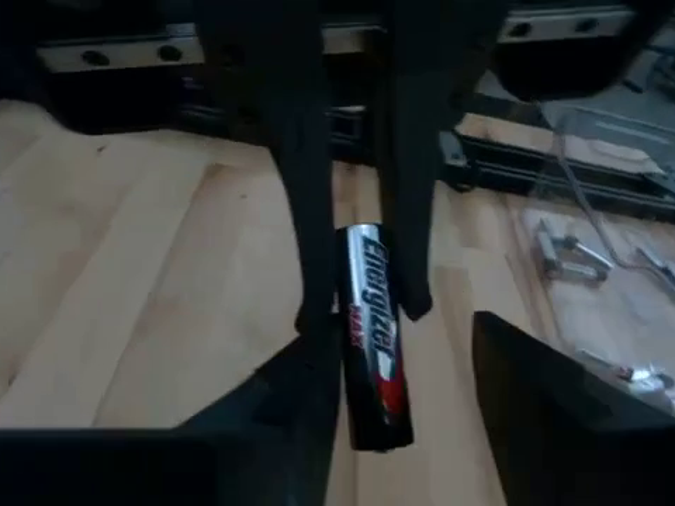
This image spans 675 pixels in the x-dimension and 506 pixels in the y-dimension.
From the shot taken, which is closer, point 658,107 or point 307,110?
point 307,110

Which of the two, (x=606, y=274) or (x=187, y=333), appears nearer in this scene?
(x=187, y=333)

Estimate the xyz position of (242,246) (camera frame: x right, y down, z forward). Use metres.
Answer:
(-0.071, -0.005, 0.346)

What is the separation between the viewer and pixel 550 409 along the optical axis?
6.5 centimetres

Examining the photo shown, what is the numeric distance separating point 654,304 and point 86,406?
43.8 centimetres

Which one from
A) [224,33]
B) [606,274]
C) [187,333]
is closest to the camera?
[224,33]

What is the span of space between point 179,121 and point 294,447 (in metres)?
0.427

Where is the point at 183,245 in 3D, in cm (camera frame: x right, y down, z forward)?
(-11.1, -0.6, 33.6)

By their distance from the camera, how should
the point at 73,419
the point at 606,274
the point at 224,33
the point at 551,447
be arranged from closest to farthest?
the point at 551,447 → the point at 224,33 → the point at 73,419 → the point at 606,274

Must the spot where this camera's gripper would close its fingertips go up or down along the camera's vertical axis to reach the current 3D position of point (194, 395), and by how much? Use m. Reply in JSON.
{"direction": "down", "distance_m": 0.060}

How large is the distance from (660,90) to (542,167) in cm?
396.7

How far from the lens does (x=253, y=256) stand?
341 mm

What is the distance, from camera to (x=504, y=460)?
82 millimetres

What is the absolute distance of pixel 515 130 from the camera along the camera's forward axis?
1.888 feet

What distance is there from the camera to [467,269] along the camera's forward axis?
0.377 metres

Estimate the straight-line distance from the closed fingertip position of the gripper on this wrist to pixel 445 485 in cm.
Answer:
17.8

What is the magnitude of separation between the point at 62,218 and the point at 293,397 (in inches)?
12.95

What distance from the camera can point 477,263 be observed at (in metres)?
0.385

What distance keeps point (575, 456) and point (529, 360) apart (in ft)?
0.065

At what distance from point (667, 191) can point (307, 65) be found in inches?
22.28

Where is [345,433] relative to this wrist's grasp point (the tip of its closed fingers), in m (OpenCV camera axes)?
(-0.010, 0.082, 0.146)

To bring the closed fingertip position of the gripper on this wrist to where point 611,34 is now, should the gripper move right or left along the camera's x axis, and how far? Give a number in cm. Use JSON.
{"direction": "right", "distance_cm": 6.5}

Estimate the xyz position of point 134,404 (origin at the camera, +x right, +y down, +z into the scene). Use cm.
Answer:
(-10.8, 8.0, 24.5)

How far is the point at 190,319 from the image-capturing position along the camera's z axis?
291 mm

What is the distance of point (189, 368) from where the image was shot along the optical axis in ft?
0.873

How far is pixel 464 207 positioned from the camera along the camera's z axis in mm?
442

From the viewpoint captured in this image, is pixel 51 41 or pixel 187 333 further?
pixel 187 333
